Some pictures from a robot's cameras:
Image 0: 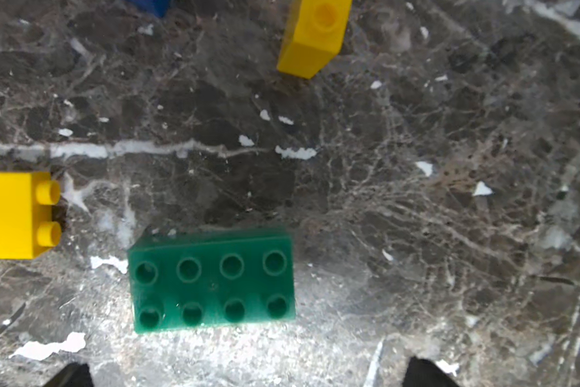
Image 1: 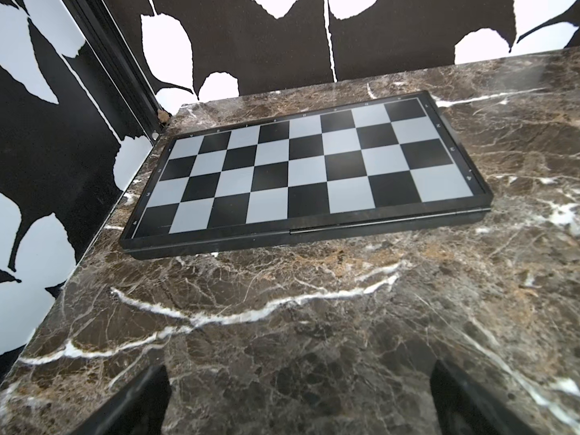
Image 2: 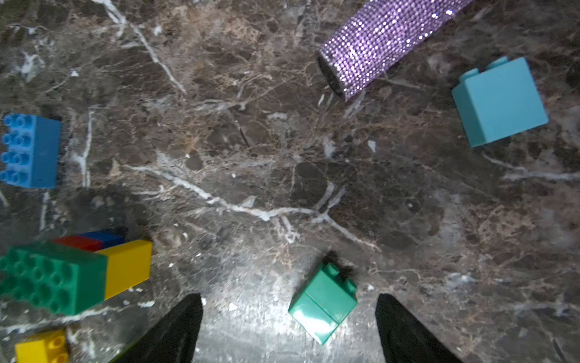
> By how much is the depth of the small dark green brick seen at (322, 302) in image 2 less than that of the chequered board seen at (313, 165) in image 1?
8.8 cm
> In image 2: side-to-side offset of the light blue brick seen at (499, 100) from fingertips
Right 12.6 cm
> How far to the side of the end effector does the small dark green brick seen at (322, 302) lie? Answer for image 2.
Right 2.4 cm
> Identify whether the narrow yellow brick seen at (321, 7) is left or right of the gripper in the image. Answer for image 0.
Right
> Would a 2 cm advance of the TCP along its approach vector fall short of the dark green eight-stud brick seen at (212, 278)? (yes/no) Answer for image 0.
Yes
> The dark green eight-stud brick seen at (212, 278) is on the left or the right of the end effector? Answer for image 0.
Left
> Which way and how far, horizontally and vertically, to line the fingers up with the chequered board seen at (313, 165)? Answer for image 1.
Right 1.5 cm, then up 2.3 cm
